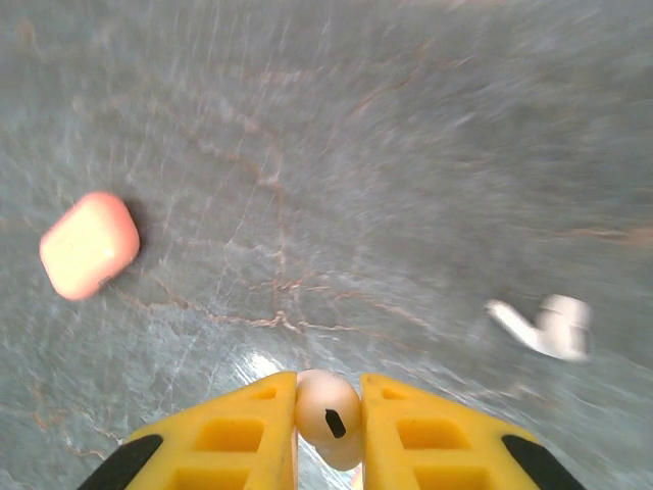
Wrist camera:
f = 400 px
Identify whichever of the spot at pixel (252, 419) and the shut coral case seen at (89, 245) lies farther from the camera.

the shut coral case seen at (89, 245)

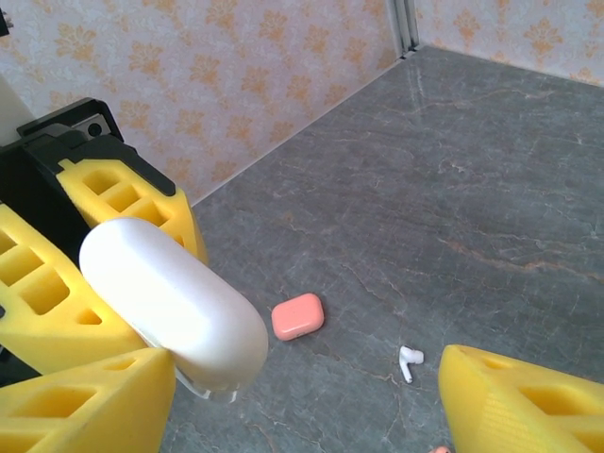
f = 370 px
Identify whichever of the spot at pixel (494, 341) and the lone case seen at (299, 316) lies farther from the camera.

the lone case seen at (299, 316)

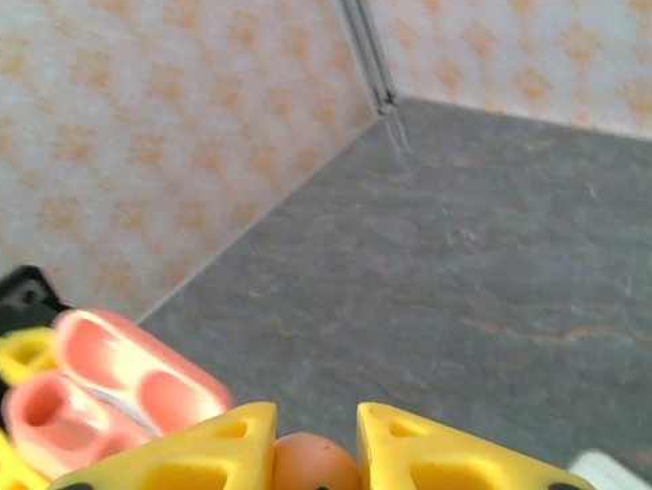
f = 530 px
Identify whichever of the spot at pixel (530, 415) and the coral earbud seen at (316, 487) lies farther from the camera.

the spot at pixel (530, 415)

